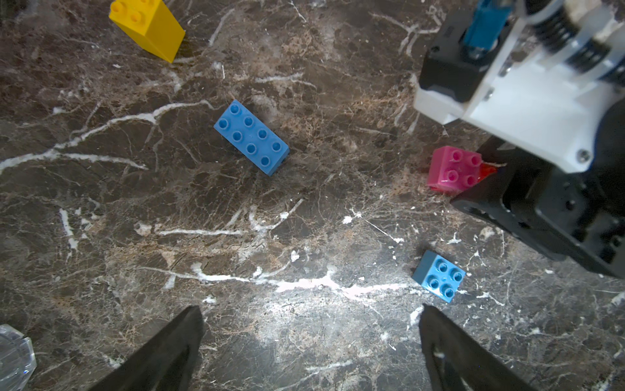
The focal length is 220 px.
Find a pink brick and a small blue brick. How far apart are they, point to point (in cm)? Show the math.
Pink brick: at (454, 168), depth ≈ 18.7 cm
Small blue brick: at (239, 126), depth ≈ 19.7 cm
Gap in the image plane ≈ 19.1 cm
Depth gap = 19.7 − 18.7 = 1.0 cm
Distance = √(gap in the image plane² + depth gap²) = √(19.1² + 1.0²) = 19.1 cm
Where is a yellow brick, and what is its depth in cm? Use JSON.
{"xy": [144, 18], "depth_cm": 17.6}
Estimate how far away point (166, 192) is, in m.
0.214
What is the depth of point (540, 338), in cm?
22.8
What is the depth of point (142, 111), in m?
0.213
